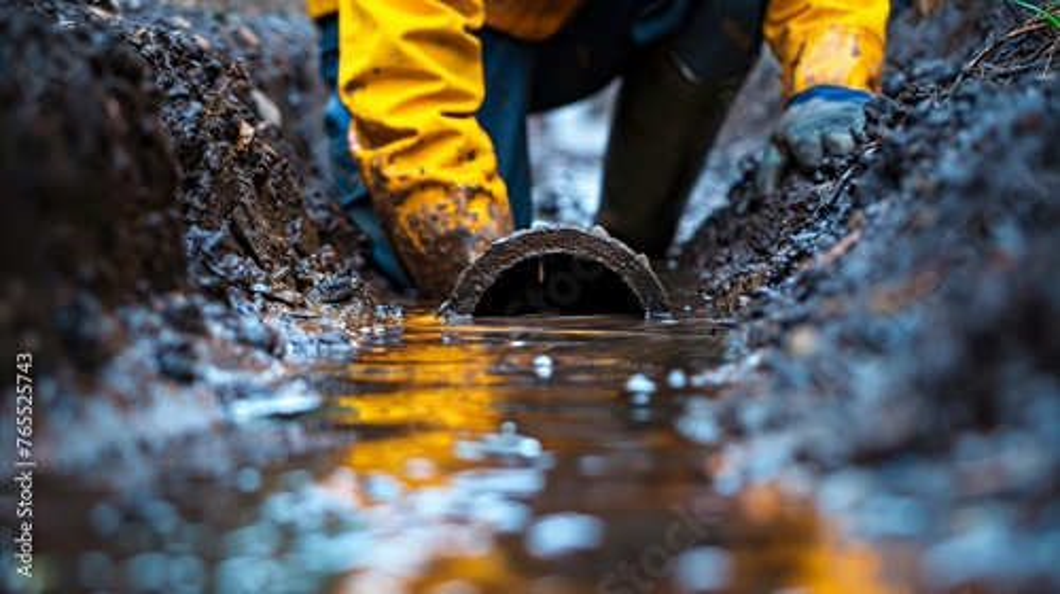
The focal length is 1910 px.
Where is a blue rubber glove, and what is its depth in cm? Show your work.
Position in the image: (813, 132)
Endpoints: (755, 181), (866, 92)
Apparent size = √((866 - 755)² + (181 - 92)²) = 142 px
Real size ≈ 15.9 cm
Depth = focal length × real size / apparent size = 1910 × 15.9 / 142 = 213.9 cm
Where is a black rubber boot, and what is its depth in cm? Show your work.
Position in the image: (658, 149)
Endpoints: (630, 247), (681, 64)
Apparent size = √((681 - 630)² + (247 - 64)²) = 190 px
Real size ≈ 25.8 cm
Depth = focal length × real size / apparent size = 1910 × 25.8 / 190 = 259.4 cm
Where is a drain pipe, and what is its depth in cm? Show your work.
Position in the image: (556, 276)
Endpoints: (456, 281), (654, 274)
Apparent size = √((654 - 456)² + (281 - 274)²) = 198 px
Real size ≈ 19.3 cm
Depth = focal length × real size / apparent size = 1910 × 19.3 / 198 = 186.2 cm
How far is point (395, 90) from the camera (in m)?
2.129
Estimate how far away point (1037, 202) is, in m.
1.325
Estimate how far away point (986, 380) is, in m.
1.239
